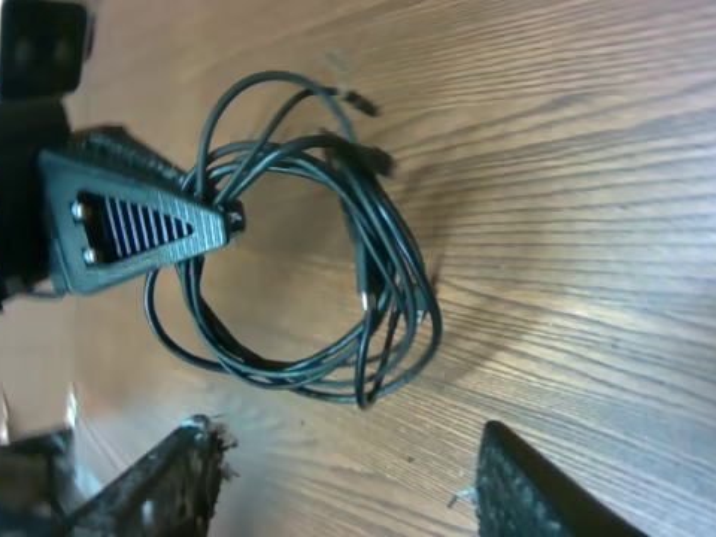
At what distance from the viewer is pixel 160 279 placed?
0.647m

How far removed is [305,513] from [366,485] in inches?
3.61

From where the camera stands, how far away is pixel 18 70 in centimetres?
18.4

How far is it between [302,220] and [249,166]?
0.251 metres

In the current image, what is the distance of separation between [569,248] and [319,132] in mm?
243

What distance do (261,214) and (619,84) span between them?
0.334 m

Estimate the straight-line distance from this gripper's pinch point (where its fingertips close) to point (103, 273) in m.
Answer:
0.163

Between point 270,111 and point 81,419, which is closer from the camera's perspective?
point 270,111

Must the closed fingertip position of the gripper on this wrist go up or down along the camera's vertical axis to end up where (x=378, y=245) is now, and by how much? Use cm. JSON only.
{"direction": "up", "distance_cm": 4.4}

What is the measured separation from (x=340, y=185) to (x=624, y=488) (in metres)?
0.228

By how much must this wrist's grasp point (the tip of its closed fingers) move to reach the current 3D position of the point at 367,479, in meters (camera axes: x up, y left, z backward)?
(-0.138, -0.008, -0.299)

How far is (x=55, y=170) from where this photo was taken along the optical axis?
19.4cm

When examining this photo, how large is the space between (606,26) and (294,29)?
289 mm

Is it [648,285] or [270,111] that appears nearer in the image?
[648,285]

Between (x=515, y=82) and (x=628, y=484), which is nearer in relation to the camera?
(x=628, y=484)

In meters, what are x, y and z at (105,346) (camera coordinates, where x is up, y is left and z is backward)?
(-0.128, 0.412, -0.785)

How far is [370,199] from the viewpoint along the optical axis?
20.4 centimetres

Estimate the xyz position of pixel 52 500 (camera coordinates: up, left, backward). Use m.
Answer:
(-1.764, 2.319, -3.650)

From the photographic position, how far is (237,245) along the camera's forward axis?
520 mm

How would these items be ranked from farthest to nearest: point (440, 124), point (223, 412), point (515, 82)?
1. point (223, 412)
2. point (440, 124)
3. point (515, 82)

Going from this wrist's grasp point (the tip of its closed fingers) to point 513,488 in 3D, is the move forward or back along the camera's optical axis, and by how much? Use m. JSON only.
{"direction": "back", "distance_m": 0.021}

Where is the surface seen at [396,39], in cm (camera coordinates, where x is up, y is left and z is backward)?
(17.8, -3.0, -37.4)

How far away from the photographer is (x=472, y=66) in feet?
1.081

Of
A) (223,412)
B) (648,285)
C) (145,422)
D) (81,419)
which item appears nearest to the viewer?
(648,285)

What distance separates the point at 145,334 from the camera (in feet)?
2.226

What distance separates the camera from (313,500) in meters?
0.439

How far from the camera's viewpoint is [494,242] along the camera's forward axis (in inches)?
12.53
